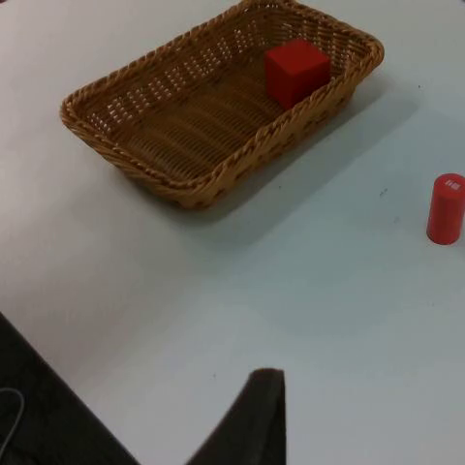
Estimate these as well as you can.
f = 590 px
the red cube vs the red cylinder closest: red cylinder
estimated width of the red cylinder (mm): 28
